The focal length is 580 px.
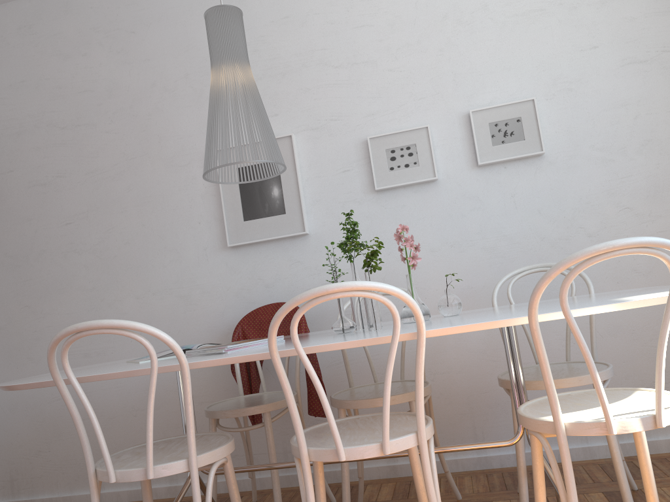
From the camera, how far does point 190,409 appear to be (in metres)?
1.55

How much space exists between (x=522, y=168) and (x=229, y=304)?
64.1 inches

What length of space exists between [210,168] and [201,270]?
1255 millimetres

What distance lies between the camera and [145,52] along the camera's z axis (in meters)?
3.22

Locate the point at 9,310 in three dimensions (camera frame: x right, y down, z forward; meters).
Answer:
(-1.85, 0.28, 3.30)

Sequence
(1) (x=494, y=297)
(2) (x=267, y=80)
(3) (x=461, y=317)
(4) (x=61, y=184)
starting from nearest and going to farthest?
(3) (x=461, y=317) → (1) (x=494, y=297) → (2) (x=267, y=80) → (4) (x=61, y=184)

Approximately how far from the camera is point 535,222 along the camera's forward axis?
2780 millimetres

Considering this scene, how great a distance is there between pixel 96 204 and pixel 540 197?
2.36m

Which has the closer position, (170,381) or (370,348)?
(370,348)

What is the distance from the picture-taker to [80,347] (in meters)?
3.20

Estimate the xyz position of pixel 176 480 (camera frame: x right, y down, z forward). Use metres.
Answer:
(-0.83, 1.16, 3.06)

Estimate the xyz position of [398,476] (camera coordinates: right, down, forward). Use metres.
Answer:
(0.31, 1.05, 2.83)

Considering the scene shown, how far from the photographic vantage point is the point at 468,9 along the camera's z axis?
289 cm

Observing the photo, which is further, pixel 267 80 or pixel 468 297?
pixel 267 80

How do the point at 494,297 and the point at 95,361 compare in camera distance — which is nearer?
the point at 494,297

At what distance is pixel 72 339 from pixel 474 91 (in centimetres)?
220

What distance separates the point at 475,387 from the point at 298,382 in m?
0.87

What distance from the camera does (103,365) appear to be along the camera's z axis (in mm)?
2193

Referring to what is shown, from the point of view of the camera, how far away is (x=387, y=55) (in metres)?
2.96

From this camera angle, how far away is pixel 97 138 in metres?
3.25

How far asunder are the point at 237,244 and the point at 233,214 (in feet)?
0.52

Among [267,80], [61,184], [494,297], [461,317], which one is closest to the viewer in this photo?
[461,317]

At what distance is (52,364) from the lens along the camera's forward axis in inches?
61.6
